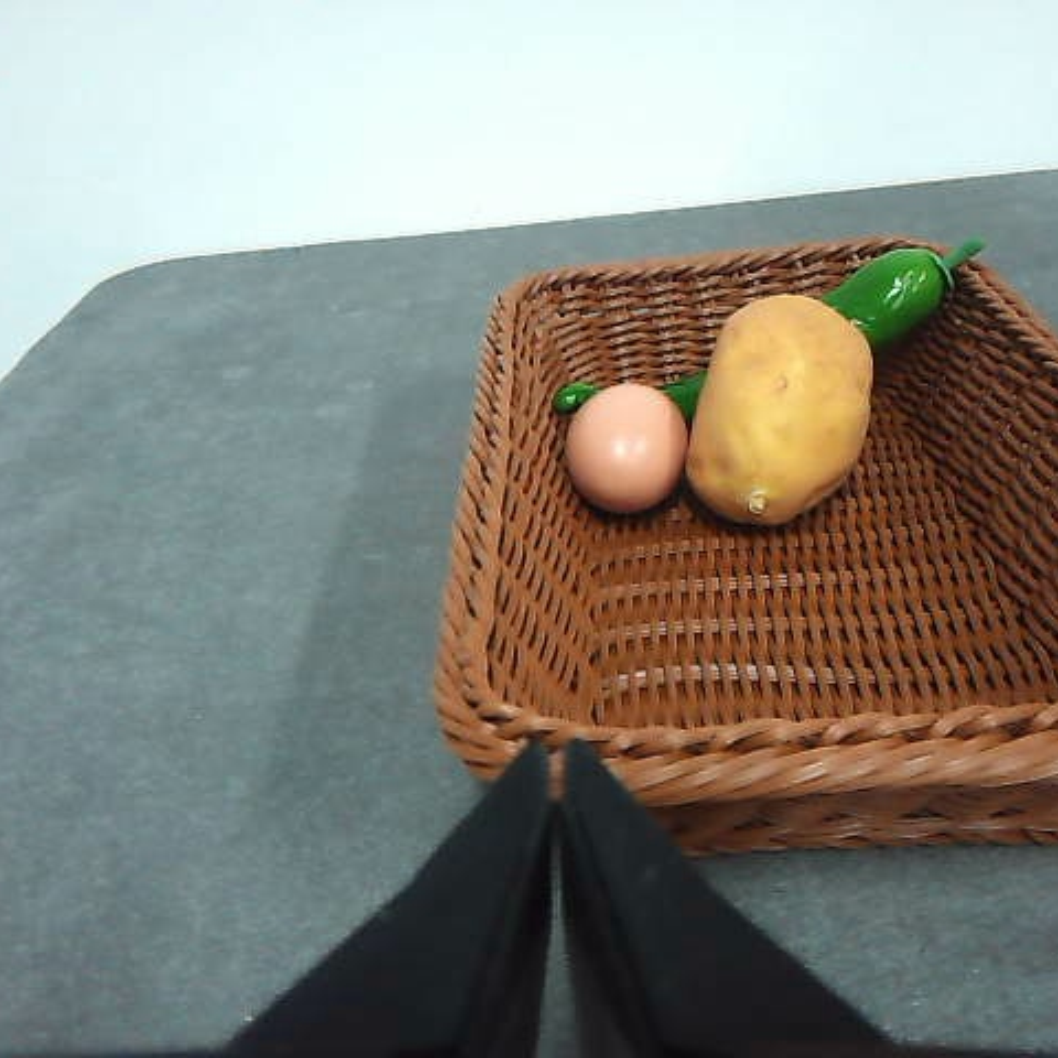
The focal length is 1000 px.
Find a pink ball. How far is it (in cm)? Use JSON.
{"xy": [627, 448], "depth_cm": 33.7}
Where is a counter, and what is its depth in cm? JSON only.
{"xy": [168, 664], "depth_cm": 33.3}
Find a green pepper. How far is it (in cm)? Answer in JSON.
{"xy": [891, 294], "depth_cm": 38.9}
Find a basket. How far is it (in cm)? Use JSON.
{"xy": [805, 752], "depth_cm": 19.5}
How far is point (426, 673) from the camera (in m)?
0.318
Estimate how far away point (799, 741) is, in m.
0.195
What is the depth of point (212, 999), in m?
0.230
